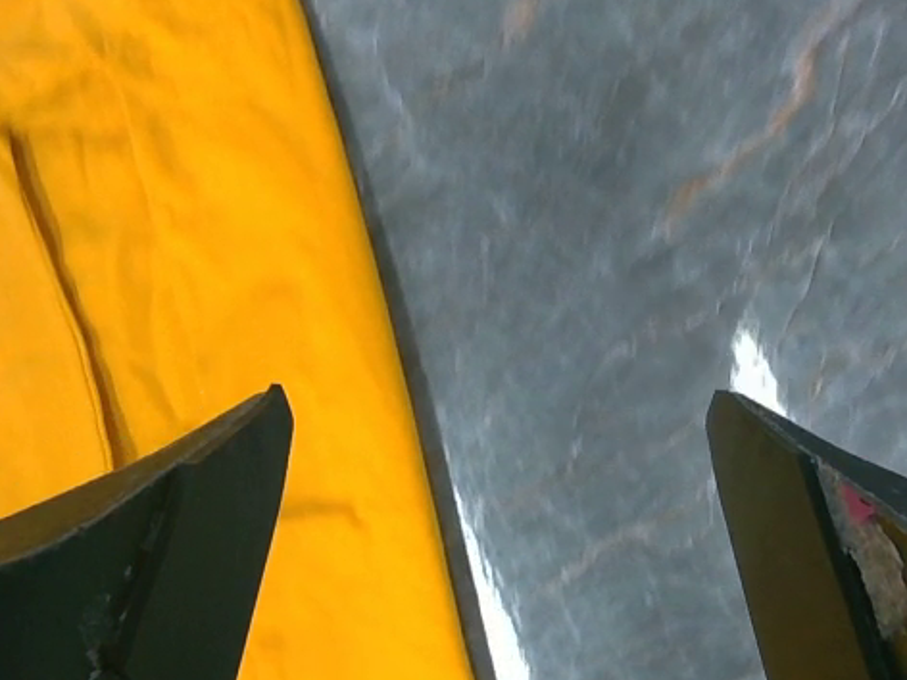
Prompt: Estimate the left/right move needed to align the gripper with the orange cloth at pixel [133, 248]. (Unit: mm) Count left as positive.
Response: +165

Prompt: How far does the hand need to go straight ahead to be even with the orange cloth at pixel [133, 248], in mm?
Response: 156

